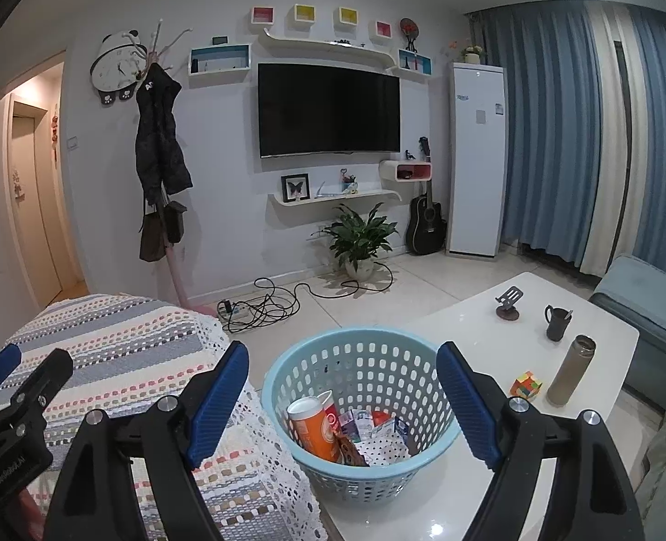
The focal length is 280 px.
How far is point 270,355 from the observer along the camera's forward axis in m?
1.33

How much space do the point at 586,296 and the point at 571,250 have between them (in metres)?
0.41

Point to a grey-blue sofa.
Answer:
[645, 297]

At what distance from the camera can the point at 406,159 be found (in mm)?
2156

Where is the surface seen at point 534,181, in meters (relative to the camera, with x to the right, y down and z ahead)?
(1.732, -0.785, 1.918)

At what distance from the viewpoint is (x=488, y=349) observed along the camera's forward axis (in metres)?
0.72

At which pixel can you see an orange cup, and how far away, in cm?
[313, 428], 34.9 cm

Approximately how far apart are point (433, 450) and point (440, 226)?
2.41m

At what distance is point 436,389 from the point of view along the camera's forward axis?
0.38 metres

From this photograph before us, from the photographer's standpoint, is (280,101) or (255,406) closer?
(255,406)

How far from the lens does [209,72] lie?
4.053 feet

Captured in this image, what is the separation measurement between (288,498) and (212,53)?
194.7cm

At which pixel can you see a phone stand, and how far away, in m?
(509, 302), 0.839 m

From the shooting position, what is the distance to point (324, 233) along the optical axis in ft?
6.74

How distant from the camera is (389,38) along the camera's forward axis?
5.321 feet

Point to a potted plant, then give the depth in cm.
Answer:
(360, 238), 177.9 cm

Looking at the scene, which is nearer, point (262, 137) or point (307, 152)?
point (262, 137)

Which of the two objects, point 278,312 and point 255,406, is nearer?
point 255,406

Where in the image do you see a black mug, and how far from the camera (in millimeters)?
(556,323), 679 millimeters

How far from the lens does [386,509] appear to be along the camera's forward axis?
34.8 cm

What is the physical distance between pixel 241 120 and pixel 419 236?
1.68 m

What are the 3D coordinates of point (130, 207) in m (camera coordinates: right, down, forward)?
(-1.224, -0.381, 1.365)

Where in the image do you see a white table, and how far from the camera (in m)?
(484,344), 0.738 m
